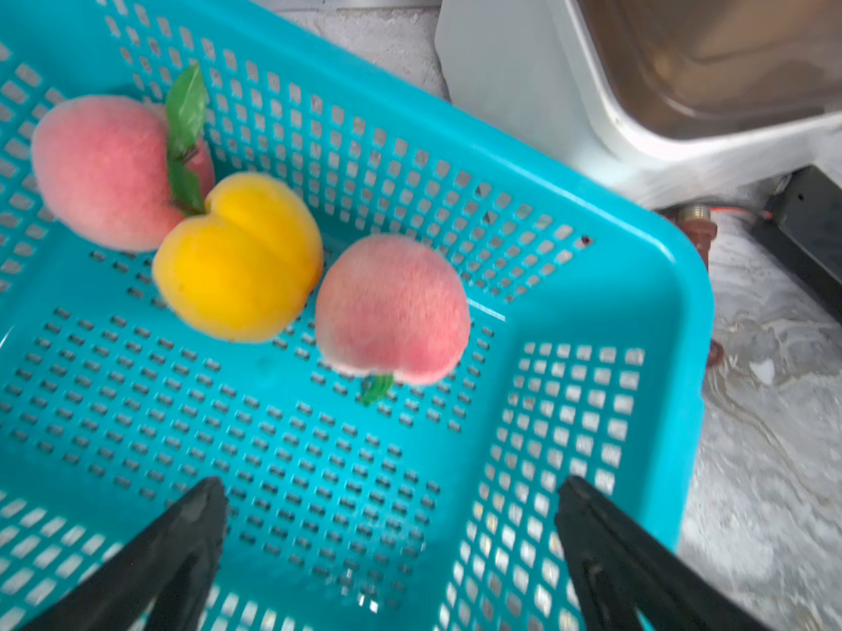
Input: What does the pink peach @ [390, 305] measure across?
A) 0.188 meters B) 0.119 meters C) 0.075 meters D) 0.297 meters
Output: C)
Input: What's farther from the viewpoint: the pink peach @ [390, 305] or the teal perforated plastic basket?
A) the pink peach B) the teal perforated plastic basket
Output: B)
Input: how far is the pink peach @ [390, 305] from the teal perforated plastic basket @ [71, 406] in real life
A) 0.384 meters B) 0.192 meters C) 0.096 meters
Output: B)
